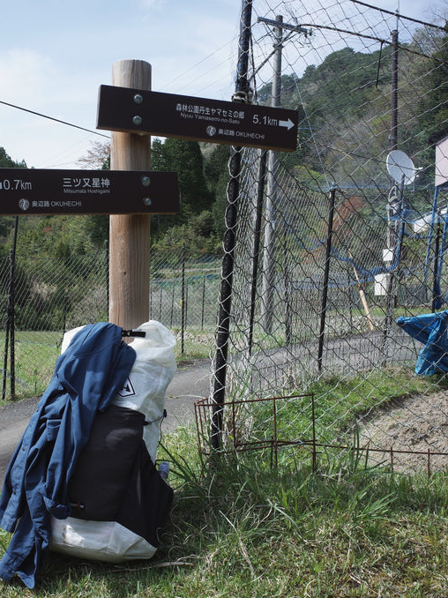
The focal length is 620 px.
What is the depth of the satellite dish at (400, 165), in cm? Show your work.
Endpoints: (400, 150), (400, 184)
Actual size ≈ 23.7 cm
Size in the image = 184 - 150 = 34 px
Distance from the camera = focal length * actual size / size in the image = 620 * 23.7 / 34 = 432.2 cm
